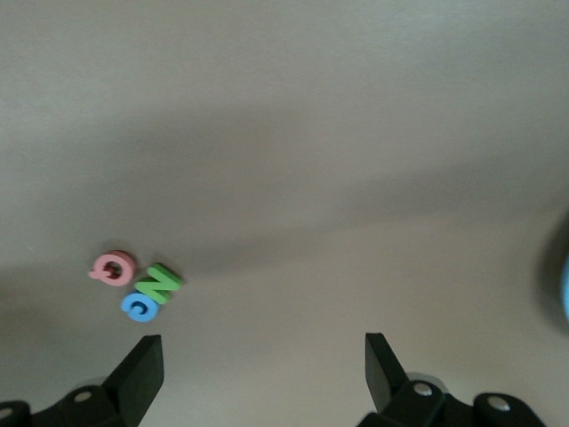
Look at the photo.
Looking through the camera, point (388, 398) is about one hundred fourteen millimetres away.
From the lens, point (343, 410) is about three hundred eighty-one millimetres away.
From where the picture was taken, point (506, 267) is about three hundred thirteen millimetres away.
The distance separating point (506, 267) and point (28, 100) is roughly four hundred twenty-one millimetres.
